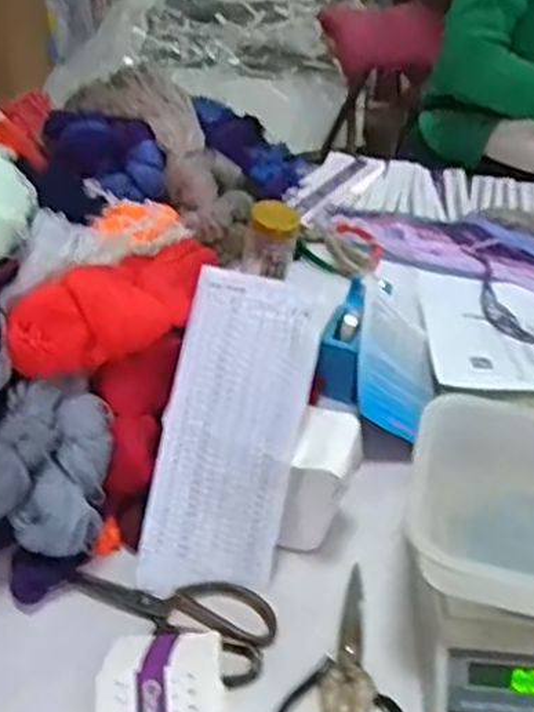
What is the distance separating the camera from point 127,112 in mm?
1119

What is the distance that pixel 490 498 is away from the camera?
694 mm

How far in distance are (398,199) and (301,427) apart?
2.341 feet

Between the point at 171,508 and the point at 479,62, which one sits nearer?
the point at 171,508

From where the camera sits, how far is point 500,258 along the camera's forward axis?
120.5cm

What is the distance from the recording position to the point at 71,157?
110.4 cm

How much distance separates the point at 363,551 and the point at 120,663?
276 millimetres

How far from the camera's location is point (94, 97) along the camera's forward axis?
1.288m

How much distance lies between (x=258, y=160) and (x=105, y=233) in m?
0.577

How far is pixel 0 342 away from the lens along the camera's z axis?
67.8cm

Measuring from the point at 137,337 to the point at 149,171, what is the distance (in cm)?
43.4

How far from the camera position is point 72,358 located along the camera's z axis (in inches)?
27.32

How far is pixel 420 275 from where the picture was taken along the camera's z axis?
118.5 cm

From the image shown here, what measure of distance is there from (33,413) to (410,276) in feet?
2.197

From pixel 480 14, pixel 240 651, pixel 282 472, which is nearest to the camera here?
pixel 240 651

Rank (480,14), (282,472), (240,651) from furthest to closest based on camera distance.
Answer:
(480,14) > (282,472) > (240,651)

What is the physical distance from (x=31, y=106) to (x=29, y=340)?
2.520 ft

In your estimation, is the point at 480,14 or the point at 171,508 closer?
the point at 171,508

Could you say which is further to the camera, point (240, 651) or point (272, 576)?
point (272, 576)

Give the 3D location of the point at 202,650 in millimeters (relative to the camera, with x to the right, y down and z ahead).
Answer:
(-55, 246, 639)

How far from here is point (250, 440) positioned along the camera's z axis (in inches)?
28.54

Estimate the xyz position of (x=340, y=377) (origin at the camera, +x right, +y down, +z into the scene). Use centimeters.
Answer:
(8.2, 2.6, 90.1)

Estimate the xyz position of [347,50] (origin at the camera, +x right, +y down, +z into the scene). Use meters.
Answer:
(0.240, -0.897, 2.575)
